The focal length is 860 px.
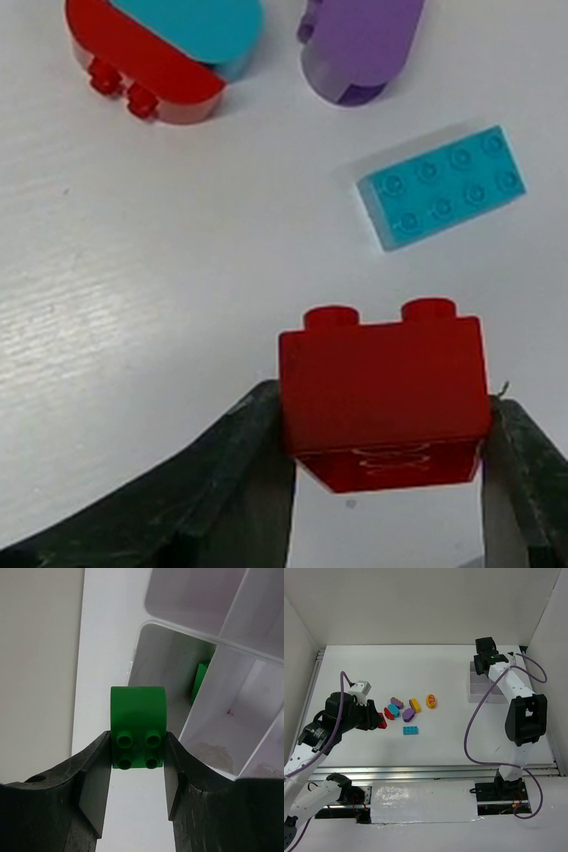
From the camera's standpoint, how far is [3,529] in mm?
333

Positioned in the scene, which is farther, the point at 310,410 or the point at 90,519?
the point at 310,410

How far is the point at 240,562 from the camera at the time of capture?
0.102m

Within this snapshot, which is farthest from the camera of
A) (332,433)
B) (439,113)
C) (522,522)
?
(439,113)

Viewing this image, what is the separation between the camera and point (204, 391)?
13.72 inches

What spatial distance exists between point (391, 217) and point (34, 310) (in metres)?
0.141

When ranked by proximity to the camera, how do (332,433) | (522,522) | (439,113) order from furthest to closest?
(439,113) > (332,433) > (522,522)

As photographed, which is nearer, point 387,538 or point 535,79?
point 387,538

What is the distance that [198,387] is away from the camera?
1.143 feet

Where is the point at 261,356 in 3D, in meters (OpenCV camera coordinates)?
(-0.008, 0.029, 0.353)

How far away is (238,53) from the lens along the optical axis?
12.99 inches

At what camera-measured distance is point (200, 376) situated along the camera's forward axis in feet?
1.145

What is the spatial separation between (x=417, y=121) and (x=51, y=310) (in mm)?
168

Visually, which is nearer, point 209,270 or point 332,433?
point 332,433

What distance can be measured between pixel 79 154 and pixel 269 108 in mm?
76

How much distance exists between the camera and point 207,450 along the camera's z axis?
11.4cm

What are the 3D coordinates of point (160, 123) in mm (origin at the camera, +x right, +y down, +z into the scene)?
(-47, -63, 355)

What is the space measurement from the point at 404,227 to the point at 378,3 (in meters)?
0.088

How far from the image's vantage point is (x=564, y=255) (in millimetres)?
377

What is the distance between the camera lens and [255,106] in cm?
36.1

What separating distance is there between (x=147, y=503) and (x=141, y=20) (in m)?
0.261

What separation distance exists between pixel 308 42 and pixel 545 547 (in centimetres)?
29.7

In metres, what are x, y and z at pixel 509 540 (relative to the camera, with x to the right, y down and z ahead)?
(0.025, 0.029, 0.093)
